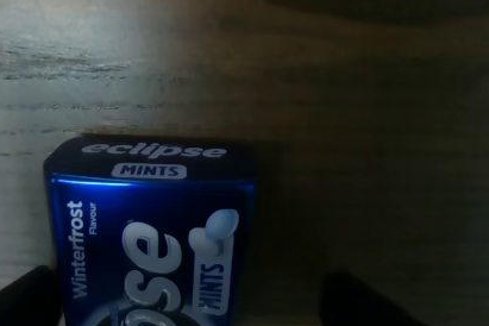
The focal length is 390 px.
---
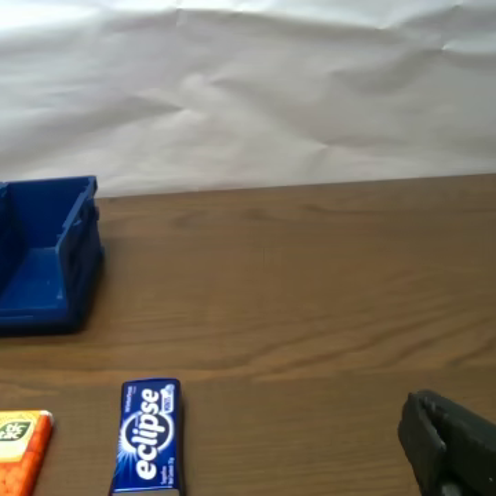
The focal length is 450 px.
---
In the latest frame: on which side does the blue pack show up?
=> left
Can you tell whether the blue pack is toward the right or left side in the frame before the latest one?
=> left
